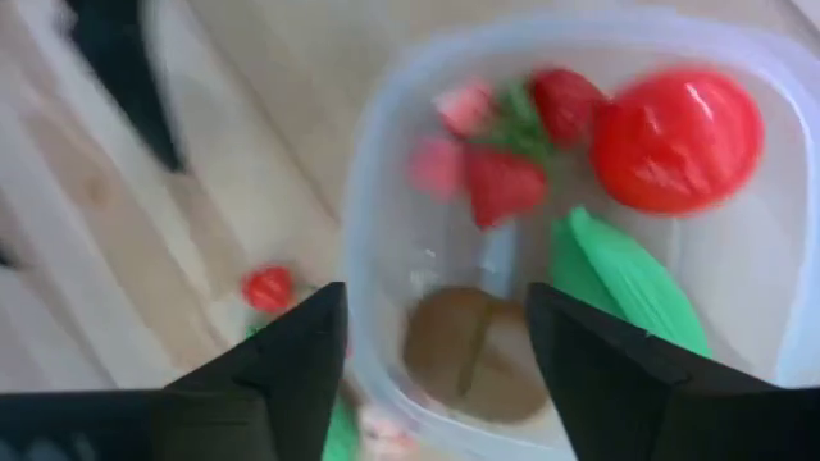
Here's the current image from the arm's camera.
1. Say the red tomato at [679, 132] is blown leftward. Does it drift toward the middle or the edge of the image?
the middle
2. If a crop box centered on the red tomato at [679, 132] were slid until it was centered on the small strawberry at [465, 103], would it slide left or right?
left
